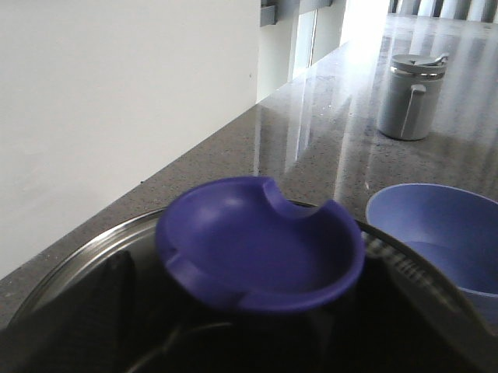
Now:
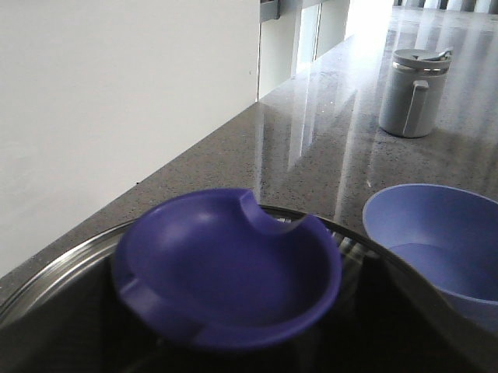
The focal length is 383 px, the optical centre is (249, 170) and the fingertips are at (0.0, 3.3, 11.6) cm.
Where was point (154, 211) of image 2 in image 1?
[185, 196]
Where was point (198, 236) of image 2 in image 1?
[227, 218]
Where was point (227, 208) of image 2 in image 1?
[251, 194]
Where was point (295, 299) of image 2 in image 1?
[321, 273]
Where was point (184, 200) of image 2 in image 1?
[212, 187]
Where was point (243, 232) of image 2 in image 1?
[267, 216]
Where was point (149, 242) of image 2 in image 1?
[185, 222]
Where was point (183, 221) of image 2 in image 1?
[212, 205]
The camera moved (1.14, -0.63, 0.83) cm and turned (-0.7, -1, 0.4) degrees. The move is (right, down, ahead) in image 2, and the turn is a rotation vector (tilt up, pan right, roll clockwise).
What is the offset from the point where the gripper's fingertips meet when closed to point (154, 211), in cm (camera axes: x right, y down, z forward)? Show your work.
Match in image 1: (185, 196)
Lens distortion: small
Without the rotation = (185, 196) rotated by (0.7, 1, -0.4) degrees = (192, 192)
Parallax in x = 192 − 154 = 38 px
Pixels from centre = 192 − 249 = -57 px
Depth = (focal length × move right − pixels from centre × move ahead) / parallax = (383 × 1.14 − (-57) × 0.83) / 38 = (436.62 − (-47.31)) / 38 = 483.93 / 38 = 12.7 cm
Right of the camera = (x − centre x) × depth / focal length = (154 − 249) × 12.7 / 383 = -3.2 cm
Down from the camera = (y − centre y) × depth / focal length = (211 − 170) × 12.7 / 383 = 1.4 cm
From the fingertips = (right, down, depth) − fingertips = (-3.2, 1.4, 12.7) − (0.0, 3.3, 11.6) = (-3.2, -1.9, 1.1) cm
Between the fingers? no
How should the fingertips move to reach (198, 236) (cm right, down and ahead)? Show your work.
Match in image 1: (227, 218)
Lens distortion: small
Without the rotation = (227, 218) rotated by (0.7, 1, -0.4) degrees = (234, 213)
Parallax in x = 234 − 198 = 36 px
Pixels from centre = 234 − 249 = -15 px
Depth = (focal length × move right − pixels from centre × move ahead) / parallax = (383 × 1.14 − (-15) × 0.83) / 36 = (436.62 − (-12.45)) / 36 = 449.07 / 36 = 12.5 cm
Right of the camera = (x − centre x) × depth / focal length = (198 − 249) × 12.5 / 383 = -1.7 cm
Down from the camera = (y − centre y) × depth / focal length = (236 − 170) × 12.5 / 383 = 2.2 cm
From the fingertips = (right, down, depth) − fingertips = (-1.7, 2.2, 12.5) − (0.0, 3.3, 11.6) = (-1.7, -1.1, 0.9) cm
Between the fingers? maybe
